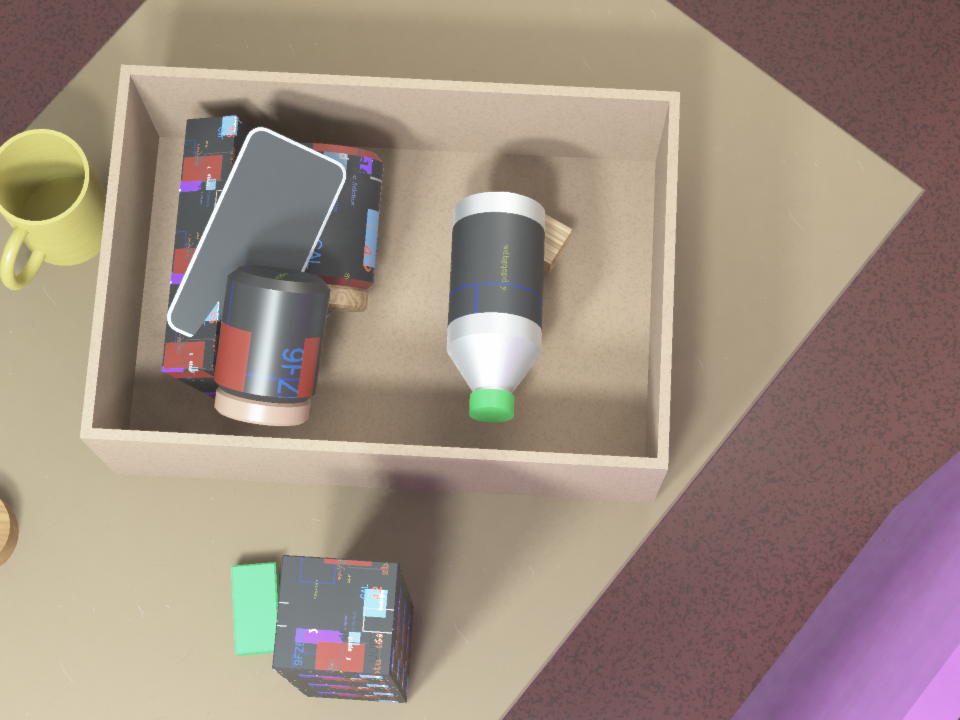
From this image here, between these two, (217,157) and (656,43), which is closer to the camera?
(217,157)

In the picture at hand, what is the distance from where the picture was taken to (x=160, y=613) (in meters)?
1.329

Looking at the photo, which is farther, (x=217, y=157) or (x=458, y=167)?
(x=458, y=167)

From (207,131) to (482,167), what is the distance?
210mm

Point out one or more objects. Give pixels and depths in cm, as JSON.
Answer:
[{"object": "phone", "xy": [258, 221], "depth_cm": 127.6}, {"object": "jar", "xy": [270, 345], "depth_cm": 121.7}]

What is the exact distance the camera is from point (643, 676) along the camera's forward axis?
2.108 m

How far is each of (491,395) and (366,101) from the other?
0.226 m

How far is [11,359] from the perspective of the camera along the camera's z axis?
137.5cm

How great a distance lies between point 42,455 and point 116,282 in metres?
0.152

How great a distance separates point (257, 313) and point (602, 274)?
287 mm

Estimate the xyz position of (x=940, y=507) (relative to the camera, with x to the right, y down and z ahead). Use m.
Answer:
(0.380, 0.122, 1.578)

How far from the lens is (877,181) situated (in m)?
1.403

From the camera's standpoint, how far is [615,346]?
137.1 cm

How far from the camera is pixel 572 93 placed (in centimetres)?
129.4

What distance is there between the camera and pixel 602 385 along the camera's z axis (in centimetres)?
136.4

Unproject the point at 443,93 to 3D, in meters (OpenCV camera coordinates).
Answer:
(-0.025, -0.181, 1.302)

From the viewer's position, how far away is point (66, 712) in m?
1.312

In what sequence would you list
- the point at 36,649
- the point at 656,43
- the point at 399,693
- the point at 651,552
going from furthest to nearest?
1. the point at 651,552
2. the point at 656,43
3. the point at 36,649
4. the point at 399,693
